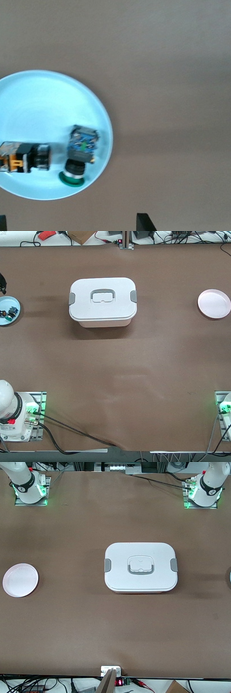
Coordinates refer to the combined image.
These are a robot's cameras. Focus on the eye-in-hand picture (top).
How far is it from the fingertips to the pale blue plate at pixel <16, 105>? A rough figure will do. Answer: About 18 cm.
